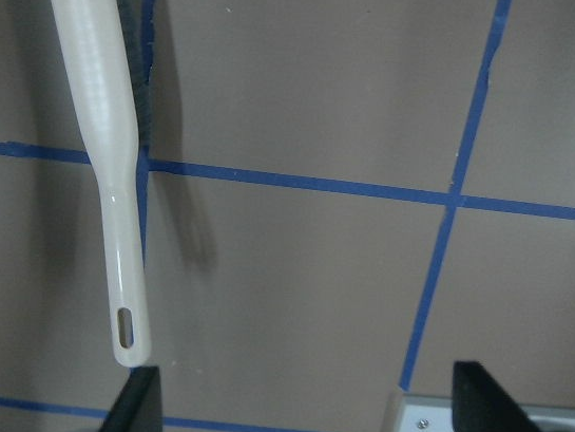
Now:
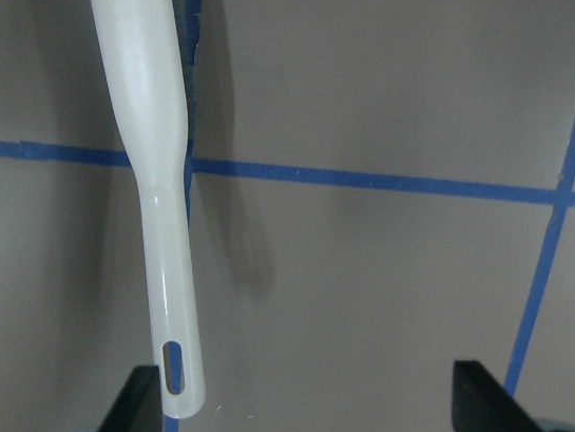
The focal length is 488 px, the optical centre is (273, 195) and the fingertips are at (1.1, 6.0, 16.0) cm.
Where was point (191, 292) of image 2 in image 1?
[140, 270]
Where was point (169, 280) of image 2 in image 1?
[123, 260]
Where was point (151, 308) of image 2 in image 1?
[109, 282]
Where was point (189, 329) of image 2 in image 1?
[138, 298]
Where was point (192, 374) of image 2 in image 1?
[140, 333]
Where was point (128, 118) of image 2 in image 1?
[89, 132]
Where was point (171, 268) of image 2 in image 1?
[124, 252]
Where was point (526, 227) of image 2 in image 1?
[423, 223]
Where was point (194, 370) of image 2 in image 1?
[141, 330]
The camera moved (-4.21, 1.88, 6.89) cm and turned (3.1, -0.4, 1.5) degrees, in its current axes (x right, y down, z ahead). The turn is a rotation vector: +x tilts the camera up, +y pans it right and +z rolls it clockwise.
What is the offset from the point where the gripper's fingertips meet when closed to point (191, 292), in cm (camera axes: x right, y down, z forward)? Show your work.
Match in image 1: (140, 270)
Lens distortion: small
With the camera's turn undone = (140, 270) rotated by (-3.1, 0.4, -1.5) degrees = (145, 301)
Parallax in x = 145 - 191 = -46 px
Pixels from centre = 145 - 273 = -128 px
Depth = (focal length × move right - pixels from centre × move ahead) / parallax = (488 × (-4.21) - (-128) × 6.89) / (-46) = (-2054.48 - (-881.92)) / (-46) = -1172.56 / (-46) = 25.5 cm
Right of the camera = (x - centre x) × depth / focal length = (191 - 273) × 25.5 / 488 = -4.3 cm
Down from the camera = (y - centre y) × depth / focal length = (292 - 195) × 25.5 / 488 = 5.1 cm
Offset = (right, down, depth) - fingertips = (-4.3, 5.1, 25.5) - (1.1, 6.0, 16.0) = (-5.4, -0.9, 9.5) cm
Would closing now pinch that exact spot? no
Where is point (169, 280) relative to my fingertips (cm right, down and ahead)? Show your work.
Match in image 1: (123, 260)
Lens distortion: small
With the camera's turn undone = (123, 260) rotated by (-3.1, 0.4, -1.5) degrees = (128, 291)
Parallax in x = 128 - 169 = -41 px
Pixels from centre = 128 - 273 = -145 px
Depth = (focal length × move right - pixels from centre × move ahead) / parallax = (488 × (-4.21) - (-145) × 6.89) / (-41) = (-2054.48 - (-999.05)) / (-41) = -1055.43 / (-41) = 25.7 cm
Right of the camera = (x - centre x) × depth / focal length = (169 - 273) × 25.7 / 488 = -5.5 cm
Down from the camera = (y - centre y) × depth / focal length = (280 - 195) × 25.7 / 488 = 4.5 cm
Offset = (right, down, depth) - fingertips = (-5.5, 4.5, 25.7) - (1.1, 6.0, 16.0) = (-6.6, -1.5, 9.7) cm
Would closing now pinch that exact spot? no
